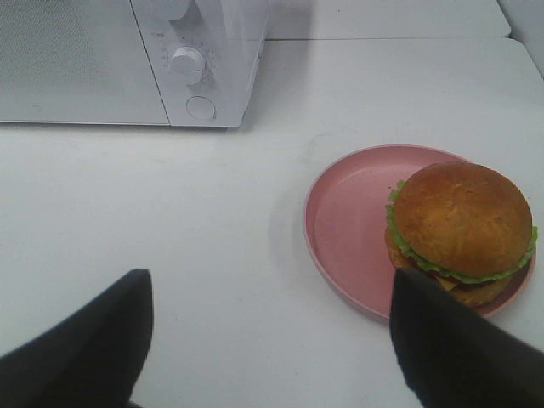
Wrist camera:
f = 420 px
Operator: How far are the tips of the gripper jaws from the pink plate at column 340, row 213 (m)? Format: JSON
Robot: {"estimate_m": 0.334}
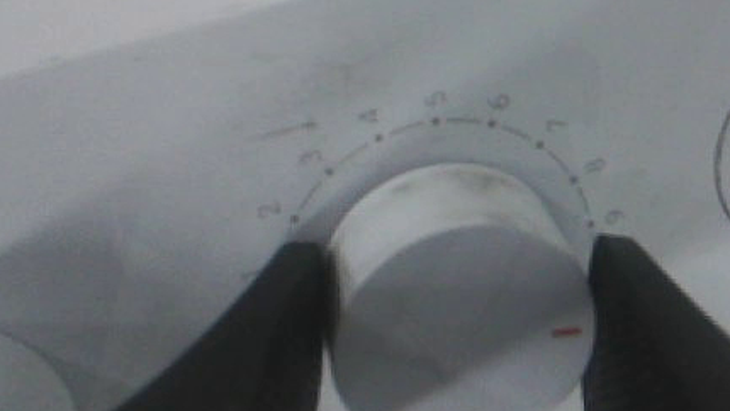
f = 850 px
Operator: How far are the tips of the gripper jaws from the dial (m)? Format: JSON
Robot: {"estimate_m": 0.013}
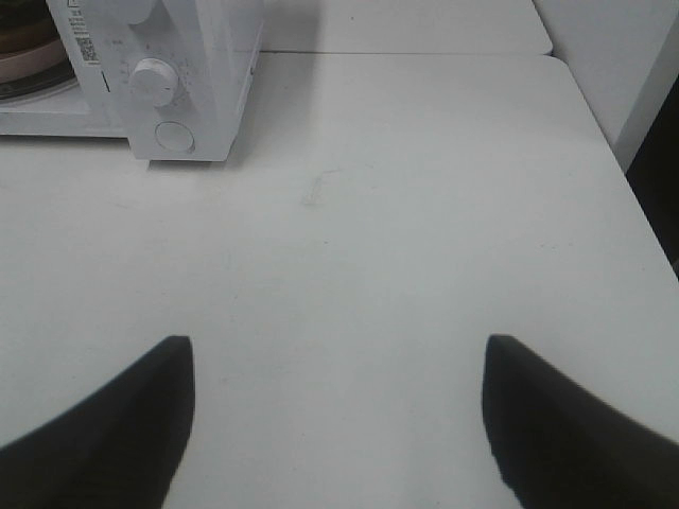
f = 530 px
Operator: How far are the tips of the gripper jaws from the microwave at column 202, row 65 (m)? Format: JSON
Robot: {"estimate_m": 0.391}
